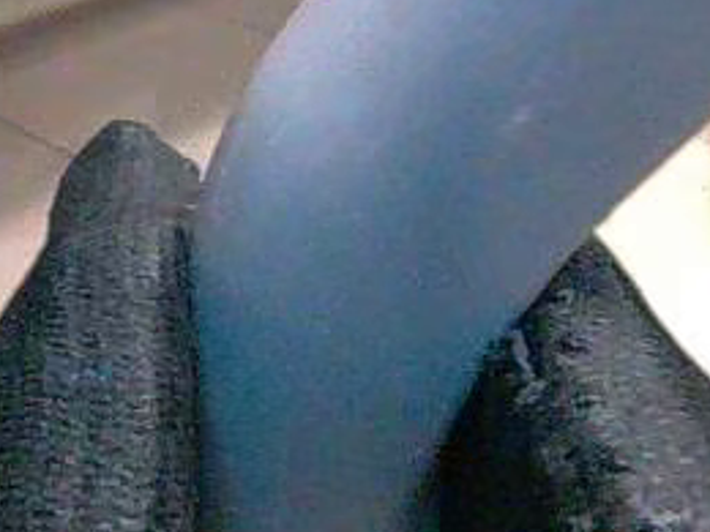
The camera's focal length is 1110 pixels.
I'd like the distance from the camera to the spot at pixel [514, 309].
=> It's 6.9cm away.
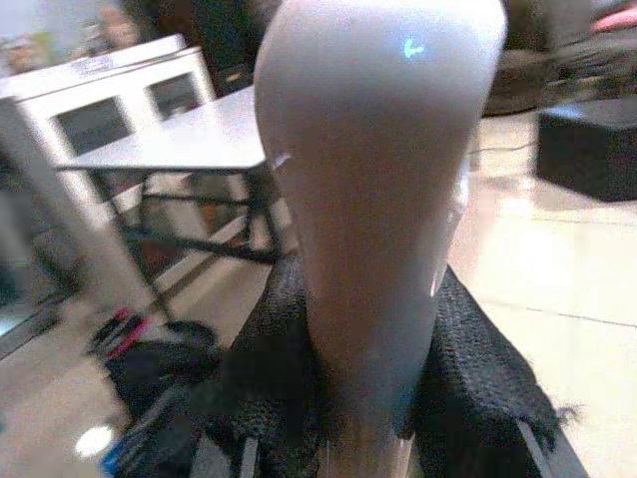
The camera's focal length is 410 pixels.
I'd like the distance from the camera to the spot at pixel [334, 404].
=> It's 6.6cm away.
